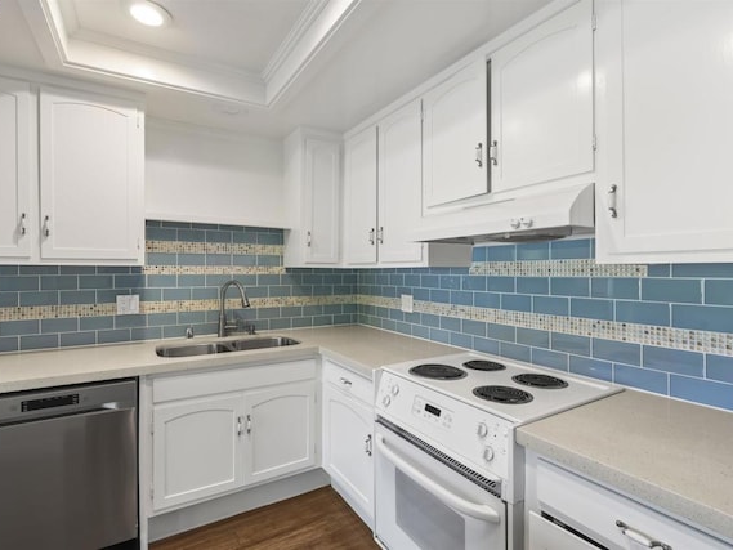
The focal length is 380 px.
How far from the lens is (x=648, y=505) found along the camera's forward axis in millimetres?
836

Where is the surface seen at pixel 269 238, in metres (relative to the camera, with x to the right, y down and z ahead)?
(-0.69, -0.26, 2.66)

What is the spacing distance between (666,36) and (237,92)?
1815mm

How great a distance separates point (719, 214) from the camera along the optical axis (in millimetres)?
968

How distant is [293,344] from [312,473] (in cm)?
81

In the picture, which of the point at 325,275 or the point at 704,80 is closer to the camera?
the point at 704,80

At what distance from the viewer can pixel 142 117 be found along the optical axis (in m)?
1.94

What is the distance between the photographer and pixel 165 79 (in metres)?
1.83

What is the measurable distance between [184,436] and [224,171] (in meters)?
1.64

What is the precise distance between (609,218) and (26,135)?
240 centimetres

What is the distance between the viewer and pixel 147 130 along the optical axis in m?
2.24

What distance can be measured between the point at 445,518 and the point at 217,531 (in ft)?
4.42

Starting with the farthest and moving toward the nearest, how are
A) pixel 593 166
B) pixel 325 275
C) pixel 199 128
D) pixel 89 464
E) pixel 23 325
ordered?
pixel 325 275, pixel 199 128, pixel 23 325, pixel 89 464, pixel 593 166

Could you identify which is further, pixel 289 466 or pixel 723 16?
pixel 289 466

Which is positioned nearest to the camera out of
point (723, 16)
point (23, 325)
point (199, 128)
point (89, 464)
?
point (723, 16)

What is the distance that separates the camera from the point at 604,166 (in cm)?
119

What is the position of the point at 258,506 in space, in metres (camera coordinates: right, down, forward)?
(-0.63, 1.34, 2.16)

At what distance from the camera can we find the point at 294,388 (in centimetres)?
214

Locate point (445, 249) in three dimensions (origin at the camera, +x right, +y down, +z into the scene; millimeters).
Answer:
(399, -132, 1948)

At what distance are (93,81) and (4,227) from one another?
805 millimetres

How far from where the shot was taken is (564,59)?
4.23 feet

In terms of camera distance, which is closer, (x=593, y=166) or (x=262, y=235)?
(x=593, y=166)

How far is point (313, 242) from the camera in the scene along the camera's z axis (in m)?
2.47
